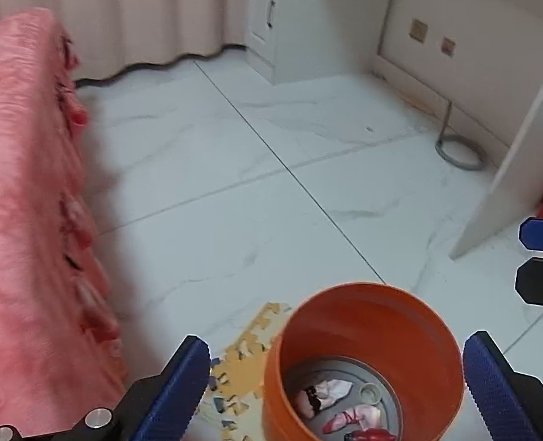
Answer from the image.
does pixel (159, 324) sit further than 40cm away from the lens yes
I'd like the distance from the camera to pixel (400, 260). 92.7cm
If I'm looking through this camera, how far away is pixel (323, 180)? 112.3cm
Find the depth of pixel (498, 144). 122.3cm
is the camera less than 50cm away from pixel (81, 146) no
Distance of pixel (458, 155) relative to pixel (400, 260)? 58.8cm
